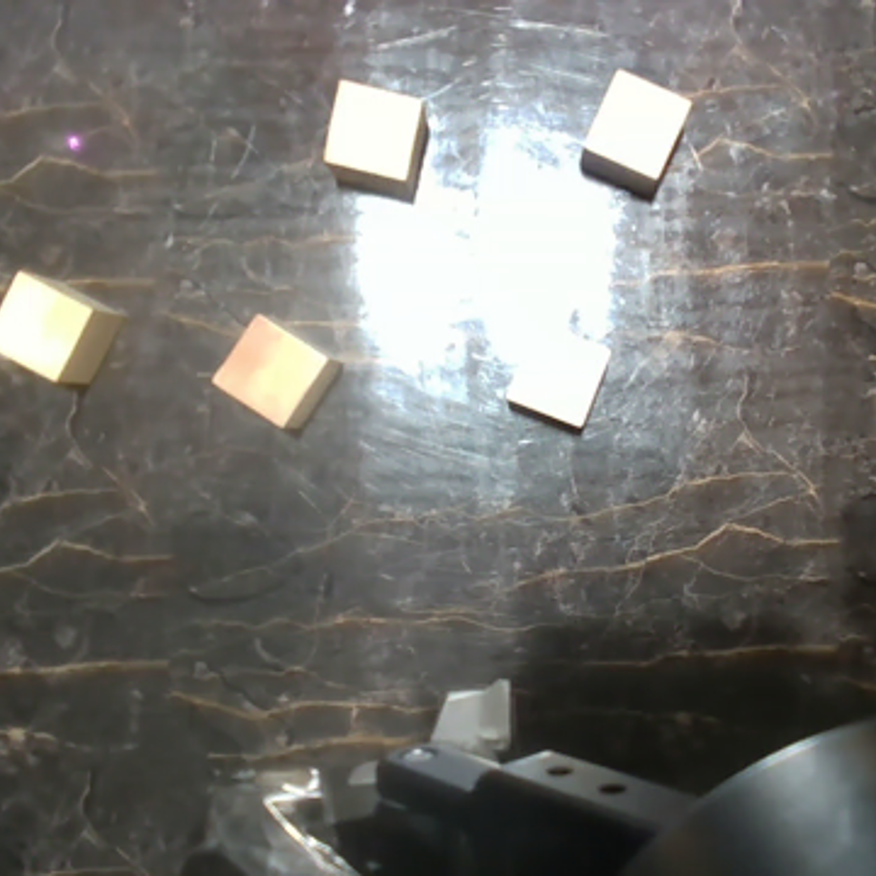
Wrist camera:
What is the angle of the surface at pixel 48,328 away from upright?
86 deg.

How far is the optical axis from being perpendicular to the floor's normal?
85 deg.

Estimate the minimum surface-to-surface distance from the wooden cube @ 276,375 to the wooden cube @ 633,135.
117mm.

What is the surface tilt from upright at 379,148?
88 deg.

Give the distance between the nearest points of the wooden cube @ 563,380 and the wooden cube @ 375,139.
73mm.

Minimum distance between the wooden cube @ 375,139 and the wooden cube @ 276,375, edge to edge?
56mm.

